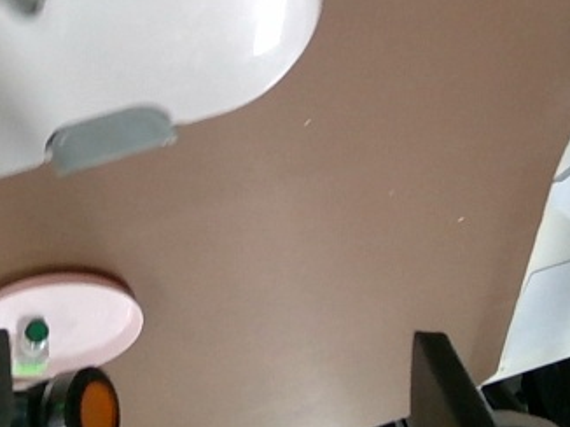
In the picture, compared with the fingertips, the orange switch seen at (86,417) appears lower.
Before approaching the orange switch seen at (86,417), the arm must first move 8.5 centimeters to the left and 12.9 centimeters down.
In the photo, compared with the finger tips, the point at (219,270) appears higher.
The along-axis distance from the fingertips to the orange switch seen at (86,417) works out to 20.7 centimeters.
